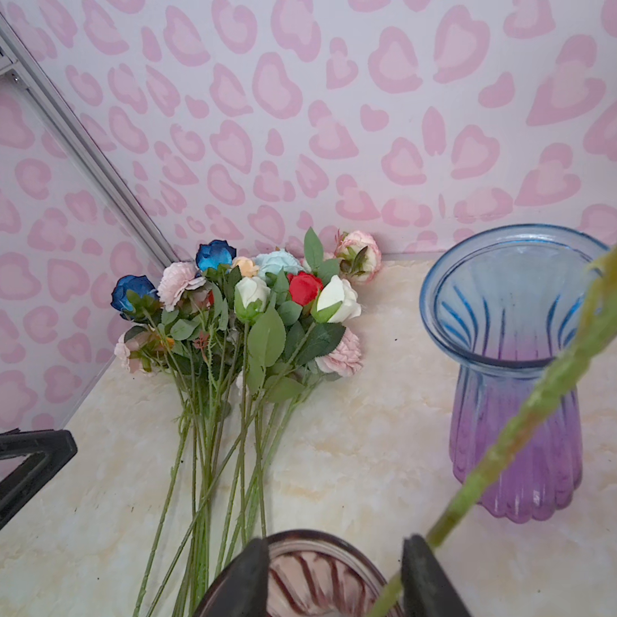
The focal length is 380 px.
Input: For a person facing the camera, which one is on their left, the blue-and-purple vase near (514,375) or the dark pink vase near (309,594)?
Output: the blue-and-purple vase
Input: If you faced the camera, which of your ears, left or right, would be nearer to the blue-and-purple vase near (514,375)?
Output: left
